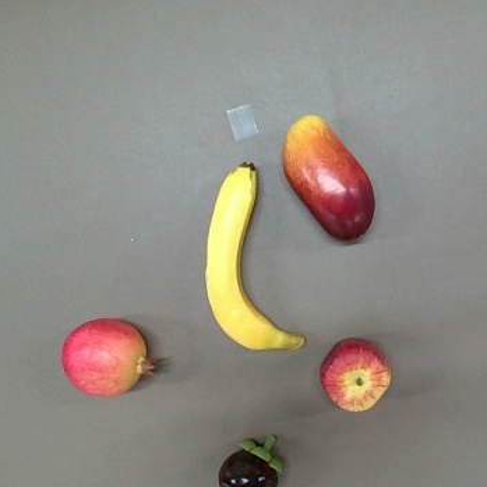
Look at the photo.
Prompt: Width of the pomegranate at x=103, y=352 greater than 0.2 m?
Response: nope

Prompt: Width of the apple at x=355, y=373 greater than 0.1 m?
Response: nope

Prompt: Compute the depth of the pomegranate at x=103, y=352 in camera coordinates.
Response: Estimated at 50.6 cm.

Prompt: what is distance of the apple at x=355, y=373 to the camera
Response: Roughly 51.4 cm.

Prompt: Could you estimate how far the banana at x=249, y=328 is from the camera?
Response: That's 53.8 cm.

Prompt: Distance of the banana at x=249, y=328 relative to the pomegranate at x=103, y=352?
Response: About 13.8 cm apart.

